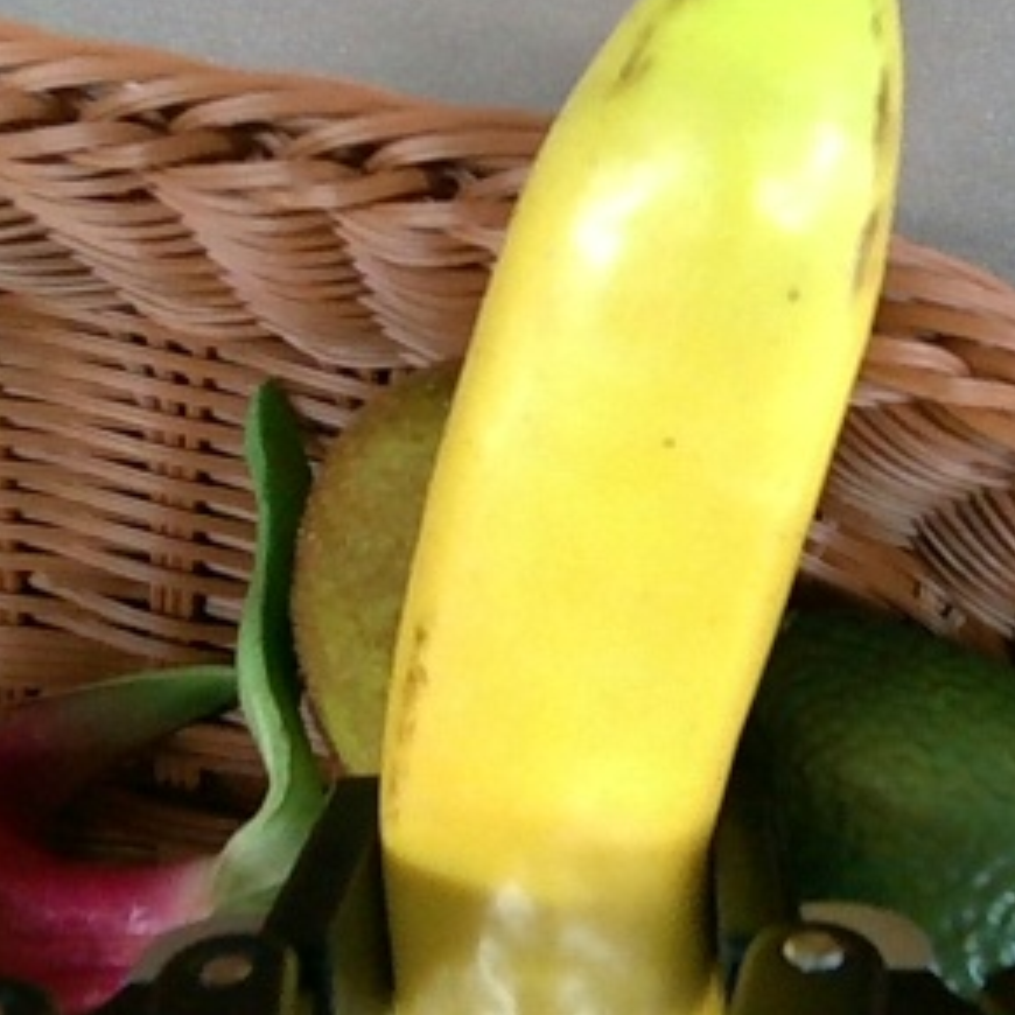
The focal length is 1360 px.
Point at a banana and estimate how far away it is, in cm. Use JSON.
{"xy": [677, 313], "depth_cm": 11.9}
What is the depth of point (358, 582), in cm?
18.1
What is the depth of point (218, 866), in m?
0.19
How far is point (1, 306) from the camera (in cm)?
22.5
